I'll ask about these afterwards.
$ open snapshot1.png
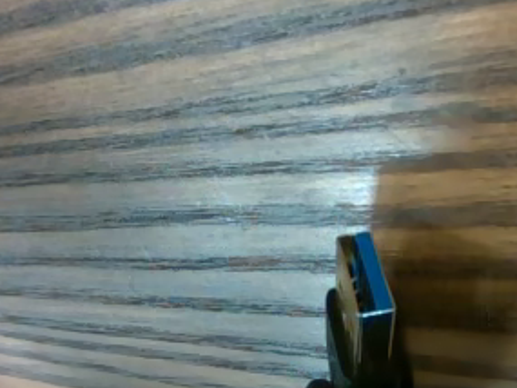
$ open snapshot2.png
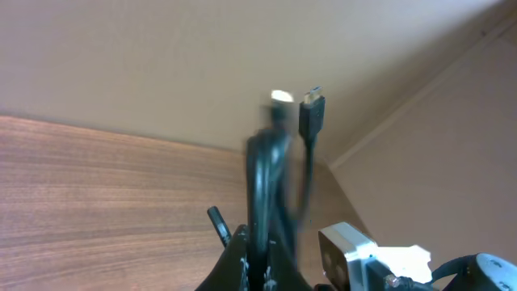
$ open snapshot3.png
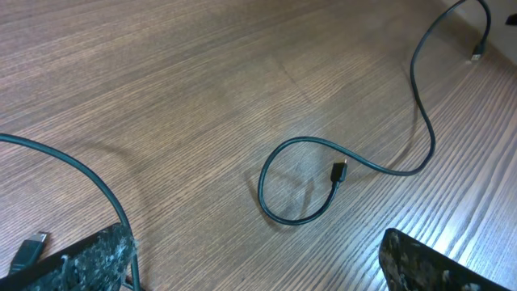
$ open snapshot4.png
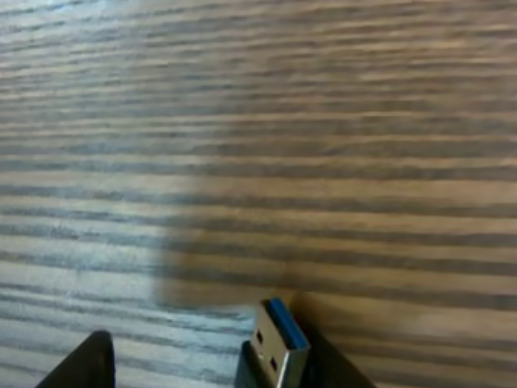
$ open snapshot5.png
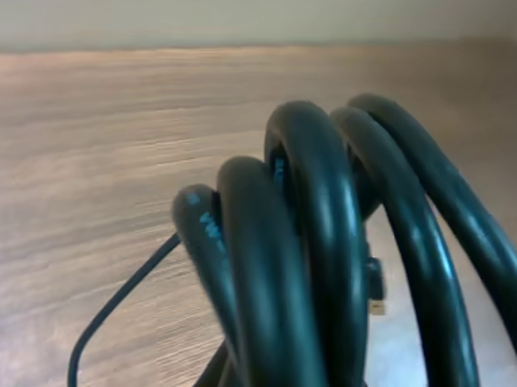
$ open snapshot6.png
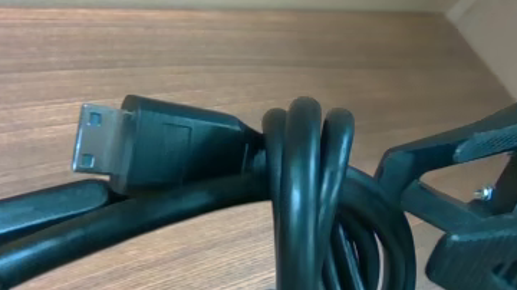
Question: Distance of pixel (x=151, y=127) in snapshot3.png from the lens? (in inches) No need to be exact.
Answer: Pixel (x=151, y=127) in snapshot3.png sits about 11 inches away.

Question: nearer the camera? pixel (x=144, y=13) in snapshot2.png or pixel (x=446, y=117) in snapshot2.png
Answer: Pixel (x=144, y=13) in snapshot2.png sits closer.

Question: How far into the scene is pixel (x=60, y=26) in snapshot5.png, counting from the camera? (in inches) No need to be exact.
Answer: It's roughly 18 inches from the lens.

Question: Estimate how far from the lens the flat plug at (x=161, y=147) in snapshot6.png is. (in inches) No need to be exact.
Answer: Roughly 4 inches.

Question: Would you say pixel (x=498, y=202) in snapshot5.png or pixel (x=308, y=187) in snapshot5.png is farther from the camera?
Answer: Pixel (x=498, y=202) in snapshot5.png is further away.

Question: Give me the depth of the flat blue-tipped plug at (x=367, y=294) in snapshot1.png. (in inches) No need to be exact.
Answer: About 3 inches from the camera.

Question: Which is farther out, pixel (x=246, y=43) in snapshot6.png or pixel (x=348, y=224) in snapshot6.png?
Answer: Probably pixel (x=246, y=43) in snapshot6.png.

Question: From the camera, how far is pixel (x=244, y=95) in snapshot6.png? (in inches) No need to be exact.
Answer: 23 inches.

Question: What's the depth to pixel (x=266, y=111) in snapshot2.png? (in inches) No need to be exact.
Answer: Depth: 27 inches.

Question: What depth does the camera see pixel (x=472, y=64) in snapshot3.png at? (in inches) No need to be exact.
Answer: Around 20 inches.

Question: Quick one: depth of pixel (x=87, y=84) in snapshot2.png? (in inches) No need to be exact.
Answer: Close to 18 inches.

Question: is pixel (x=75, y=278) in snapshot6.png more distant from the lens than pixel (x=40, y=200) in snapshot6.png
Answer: yes

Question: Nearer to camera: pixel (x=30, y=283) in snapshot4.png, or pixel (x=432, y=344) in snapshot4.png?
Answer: Pixel (x=432, y=344) in snapshot4.png is in front.

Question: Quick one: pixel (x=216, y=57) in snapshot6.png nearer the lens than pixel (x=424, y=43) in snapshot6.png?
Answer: yes

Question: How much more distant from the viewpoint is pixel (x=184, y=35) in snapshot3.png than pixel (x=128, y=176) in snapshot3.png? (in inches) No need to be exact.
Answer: It's 4 inches farther away.

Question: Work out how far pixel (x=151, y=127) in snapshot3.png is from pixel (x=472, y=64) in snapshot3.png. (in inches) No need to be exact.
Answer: It's about 23 inches.

